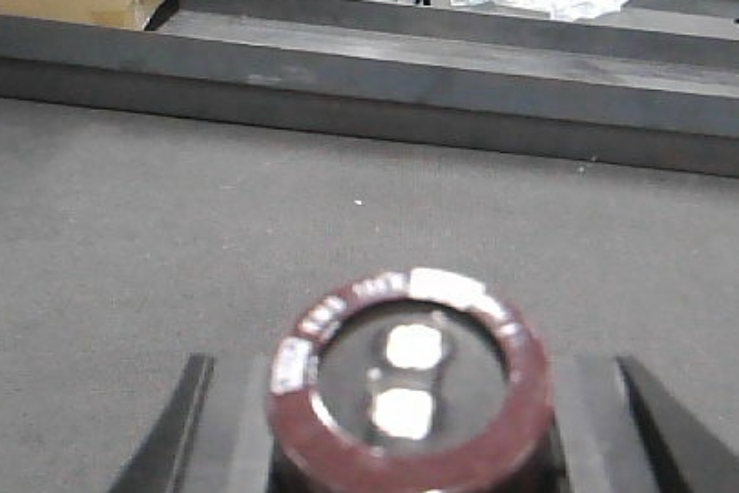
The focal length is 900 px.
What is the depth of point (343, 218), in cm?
66.5
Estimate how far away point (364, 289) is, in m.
0.109
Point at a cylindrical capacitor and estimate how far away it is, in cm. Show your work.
Position in the image: (409, 411)
Edge pixels: (276, 456), (544, 456)
Size in pixels = 544 - 276 = 268 px
Actual size ≈ 2.7 cm
Depth = focal length * actual size / size in pixels = 900 * 2.7 / 268 = 9.1 cm
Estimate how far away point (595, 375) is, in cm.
10.3
